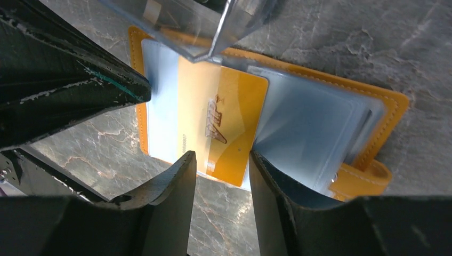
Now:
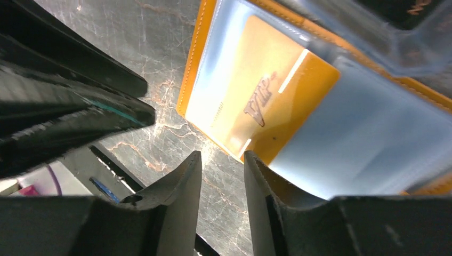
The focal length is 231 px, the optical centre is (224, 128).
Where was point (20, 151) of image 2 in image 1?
moved
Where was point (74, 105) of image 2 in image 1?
moved
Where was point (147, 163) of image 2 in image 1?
[99, 173]
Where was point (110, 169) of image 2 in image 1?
[67, 186]
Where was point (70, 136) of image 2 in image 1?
moved
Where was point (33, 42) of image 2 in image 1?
out of view
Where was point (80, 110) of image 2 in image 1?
moved
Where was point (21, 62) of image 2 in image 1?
moved
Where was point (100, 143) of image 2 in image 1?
[52, 161]
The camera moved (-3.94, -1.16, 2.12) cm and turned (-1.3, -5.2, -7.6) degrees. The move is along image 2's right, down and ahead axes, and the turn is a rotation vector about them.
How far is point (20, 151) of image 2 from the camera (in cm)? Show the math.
In image 1: it moved, so can't triangulate
Estimated depth ~ 11.1 cm
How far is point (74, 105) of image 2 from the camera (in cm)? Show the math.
In image 1: it moved, so can't triangulate
Estimated depth ~ 11.0 cm
